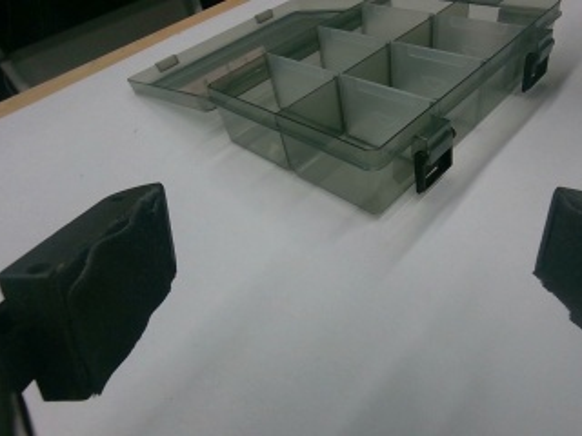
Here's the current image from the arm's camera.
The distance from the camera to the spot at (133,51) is 48 cm.
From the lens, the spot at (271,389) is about 15 cm away.
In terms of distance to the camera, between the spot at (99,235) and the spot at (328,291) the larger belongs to the spot at (328,291).
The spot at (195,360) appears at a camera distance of 16 cm.
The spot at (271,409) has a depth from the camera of 14 cm.
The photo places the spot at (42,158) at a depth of 30 cm.
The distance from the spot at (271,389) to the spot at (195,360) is 4 cm.
